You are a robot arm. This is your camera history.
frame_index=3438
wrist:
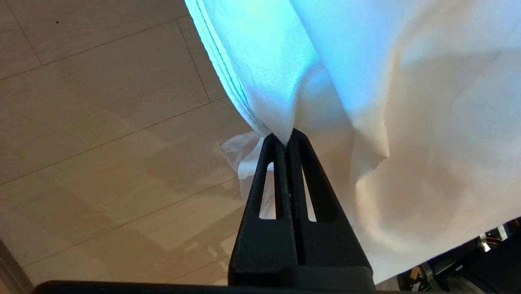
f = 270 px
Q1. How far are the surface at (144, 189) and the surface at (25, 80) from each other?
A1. 0.352 m

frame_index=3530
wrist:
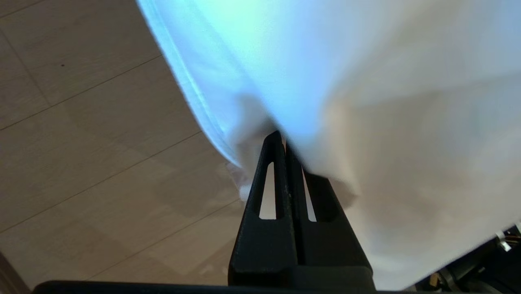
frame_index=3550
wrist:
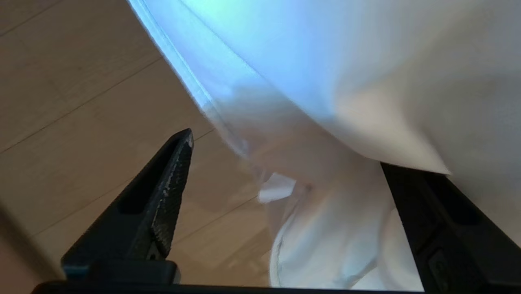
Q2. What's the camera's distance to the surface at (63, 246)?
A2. 0.651 m

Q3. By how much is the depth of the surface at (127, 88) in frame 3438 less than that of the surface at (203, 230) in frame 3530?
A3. 0.102 m

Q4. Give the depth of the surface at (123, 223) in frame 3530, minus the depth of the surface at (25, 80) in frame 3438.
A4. 0.106 m

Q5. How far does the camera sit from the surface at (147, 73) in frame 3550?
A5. 0.632 m

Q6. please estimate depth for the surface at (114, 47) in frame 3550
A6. 0.612 m

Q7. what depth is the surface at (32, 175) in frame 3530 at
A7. 0.610 m

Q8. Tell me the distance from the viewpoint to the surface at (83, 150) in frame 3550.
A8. 0.633 m

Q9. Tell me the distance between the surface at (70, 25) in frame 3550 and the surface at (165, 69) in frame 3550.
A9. 0.224 m

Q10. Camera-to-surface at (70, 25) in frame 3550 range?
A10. 0.593 m

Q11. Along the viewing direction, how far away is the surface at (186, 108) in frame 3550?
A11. 0.657 m

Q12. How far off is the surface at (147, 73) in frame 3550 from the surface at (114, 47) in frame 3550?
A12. 0.092 m

